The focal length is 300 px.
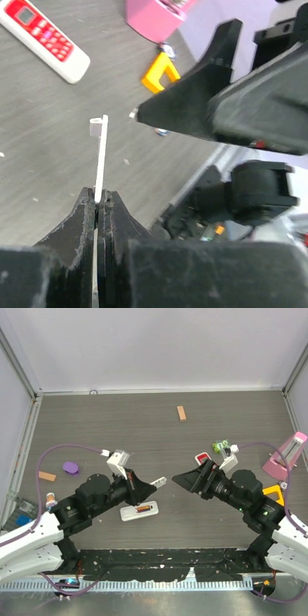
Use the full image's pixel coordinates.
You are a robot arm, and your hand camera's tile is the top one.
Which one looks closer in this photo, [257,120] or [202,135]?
[257,120]

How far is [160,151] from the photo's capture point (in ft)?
1.702

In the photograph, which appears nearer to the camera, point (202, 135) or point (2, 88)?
point (202, 135)

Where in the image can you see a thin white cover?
(100, 154)

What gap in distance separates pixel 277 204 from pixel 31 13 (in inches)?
16.29

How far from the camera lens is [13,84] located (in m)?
0.348

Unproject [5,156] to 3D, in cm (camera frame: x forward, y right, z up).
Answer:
(31.4, -16.4, -0.3)

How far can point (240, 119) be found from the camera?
157 millimetres

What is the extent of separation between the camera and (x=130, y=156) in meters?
0.461

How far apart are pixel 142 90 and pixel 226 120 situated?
396 mm

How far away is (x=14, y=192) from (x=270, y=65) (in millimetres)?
270

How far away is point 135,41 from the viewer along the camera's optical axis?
563 mm

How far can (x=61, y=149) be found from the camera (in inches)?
14.65

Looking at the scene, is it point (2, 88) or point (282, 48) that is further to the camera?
point (2, 88)

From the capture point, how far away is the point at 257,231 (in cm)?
65.2

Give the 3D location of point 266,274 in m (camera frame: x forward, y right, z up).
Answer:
(0.035, 0.012, -0.013)

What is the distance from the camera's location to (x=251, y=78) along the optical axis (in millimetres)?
160

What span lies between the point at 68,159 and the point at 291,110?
0.274 meters
